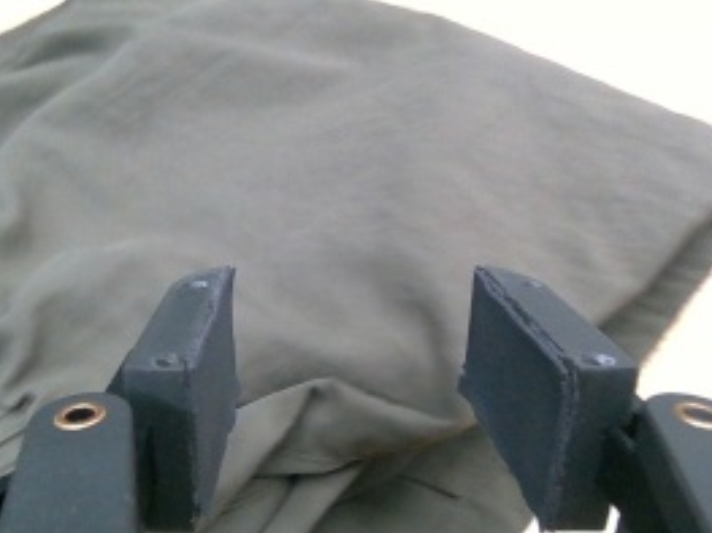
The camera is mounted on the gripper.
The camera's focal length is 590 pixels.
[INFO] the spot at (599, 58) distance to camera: 0.241 metres
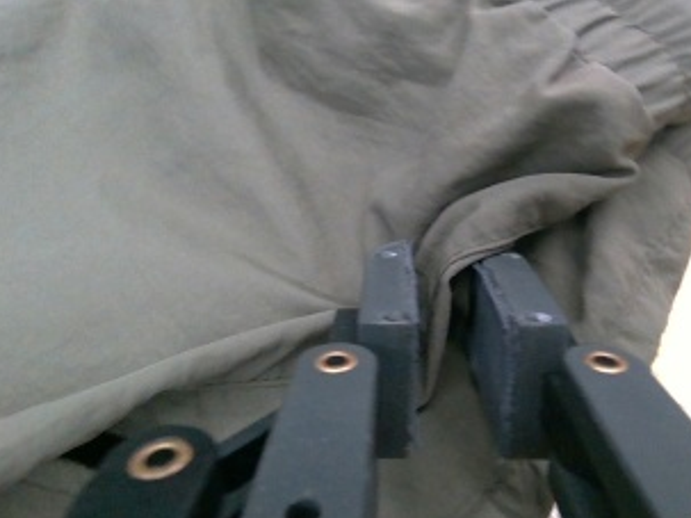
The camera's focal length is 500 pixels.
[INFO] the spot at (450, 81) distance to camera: 0.132 metres
